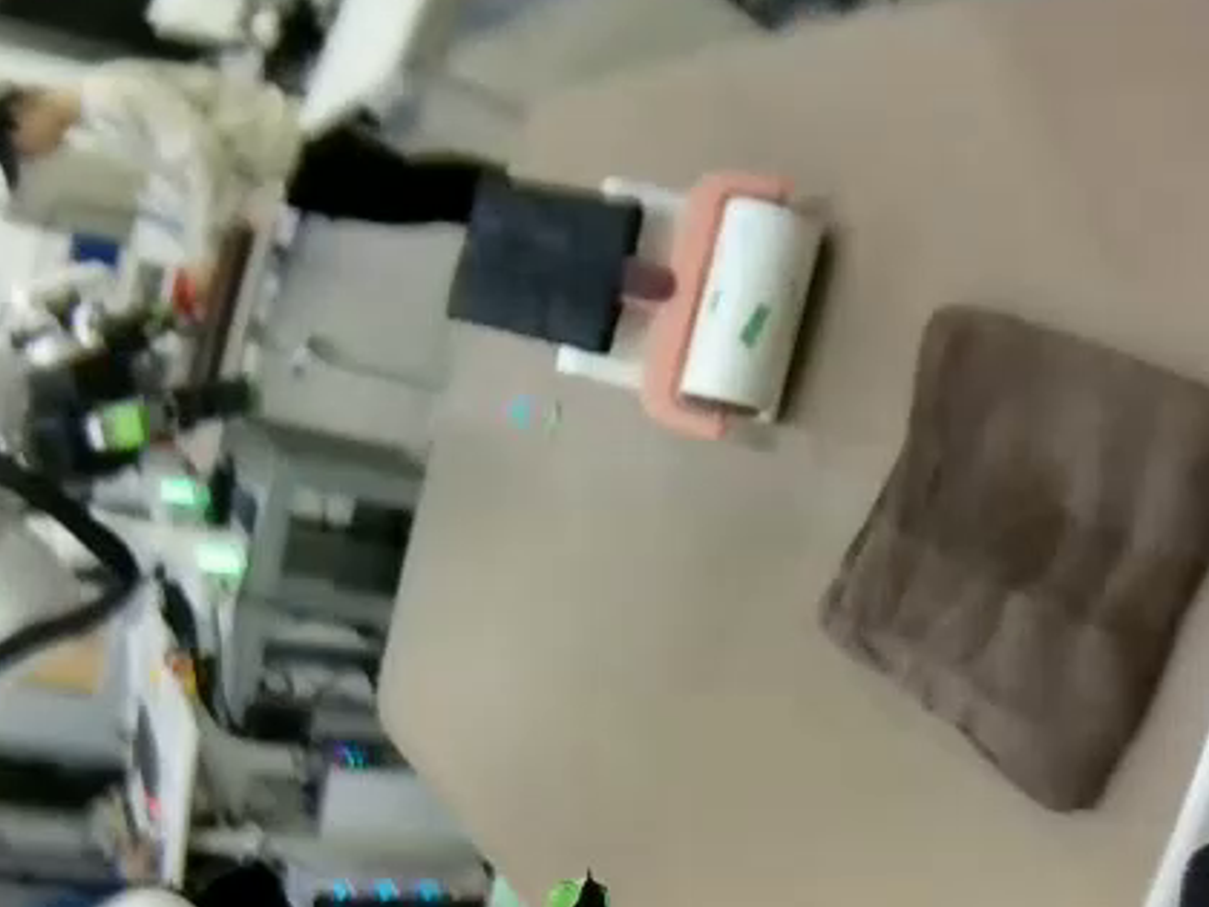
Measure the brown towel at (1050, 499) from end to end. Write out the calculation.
Physical span ≈ 15.4 cm
Edges: (959, 727), (1109, 352)
Apparent span = √((1109 - 959)² + (727 - 352)²) = 404 px
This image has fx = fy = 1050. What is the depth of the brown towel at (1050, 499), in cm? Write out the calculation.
Distance from the camera = focal length × physical span / apparent span = 1050 × 15.4 / 404 = 40.0 cm
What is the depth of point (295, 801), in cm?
228.0
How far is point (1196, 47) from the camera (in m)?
0.350
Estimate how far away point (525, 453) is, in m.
0.758
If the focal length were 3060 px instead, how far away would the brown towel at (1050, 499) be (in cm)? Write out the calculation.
Distance from the camera = focal length × physical span / apparent span = 3060 × 15.4 / 404 = 116.6 cm
